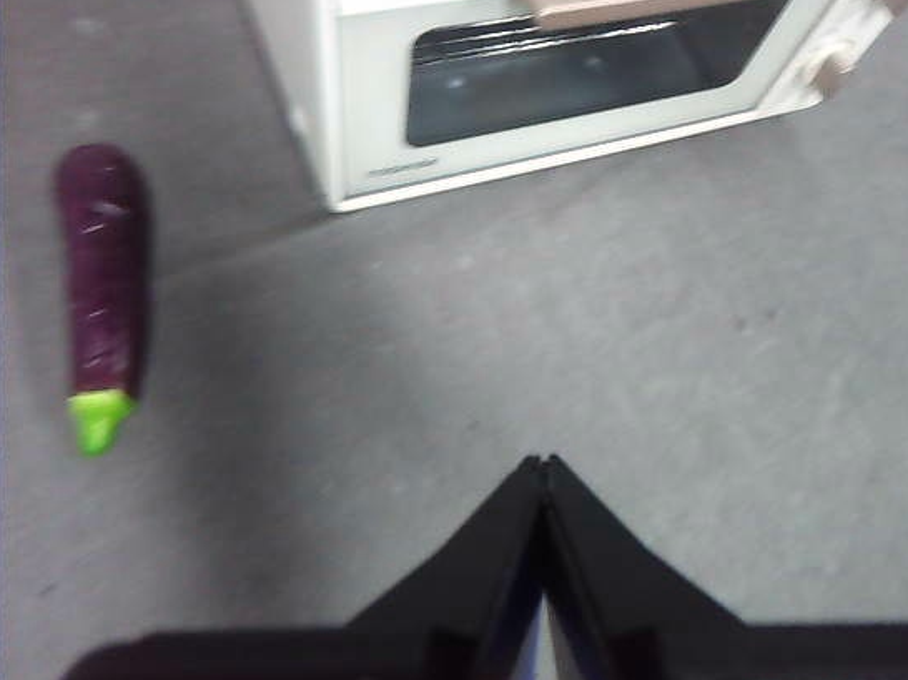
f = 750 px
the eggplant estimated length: 15.8 centimeters
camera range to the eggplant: 40.0 centimeters
